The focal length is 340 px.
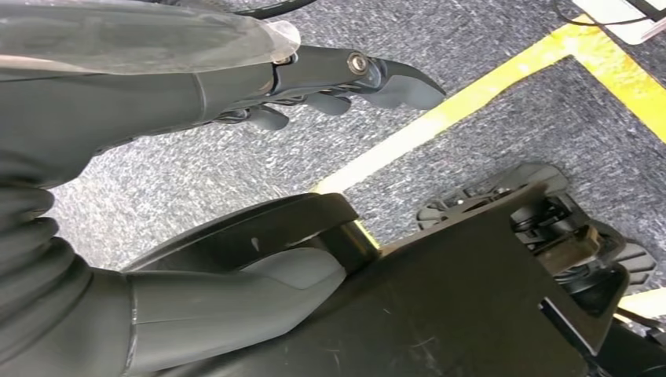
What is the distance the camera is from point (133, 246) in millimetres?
818

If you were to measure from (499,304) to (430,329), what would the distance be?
4.4 centimetres

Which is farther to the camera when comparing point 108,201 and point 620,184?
point 108,201

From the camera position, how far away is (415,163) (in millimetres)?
623

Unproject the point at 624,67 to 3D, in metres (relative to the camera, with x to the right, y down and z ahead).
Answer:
(0.448, -0.191, 0.518)

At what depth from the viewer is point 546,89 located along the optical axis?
1.783ft

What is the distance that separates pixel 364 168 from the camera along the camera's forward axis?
2.111ft

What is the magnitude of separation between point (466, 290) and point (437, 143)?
0.489 m

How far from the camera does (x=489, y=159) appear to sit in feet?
1.945

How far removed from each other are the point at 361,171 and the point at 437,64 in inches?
8.91

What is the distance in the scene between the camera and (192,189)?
2.392 ft

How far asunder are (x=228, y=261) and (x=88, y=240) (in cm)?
93.5

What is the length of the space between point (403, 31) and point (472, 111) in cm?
17.6

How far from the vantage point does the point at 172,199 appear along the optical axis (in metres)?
0.750

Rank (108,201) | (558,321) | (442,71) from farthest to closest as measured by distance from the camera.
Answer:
(108,201) → (442,71) → (558,321)

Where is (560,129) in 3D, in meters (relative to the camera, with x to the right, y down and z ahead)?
(0.375, -0.101, 0.556)

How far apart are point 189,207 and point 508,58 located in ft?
2.218

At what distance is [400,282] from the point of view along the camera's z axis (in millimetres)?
136

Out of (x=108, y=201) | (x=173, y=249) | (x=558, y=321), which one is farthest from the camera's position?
(x=108, y=201)

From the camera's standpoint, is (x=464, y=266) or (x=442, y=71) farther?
(x=442, y=71)

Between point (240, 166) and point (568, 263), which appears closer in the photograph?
point (568, 263)

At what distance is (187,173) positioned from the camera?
720 mm

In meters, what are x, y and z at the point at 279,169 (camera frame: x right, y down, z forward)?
(-0.106, -0.043, 0.670)
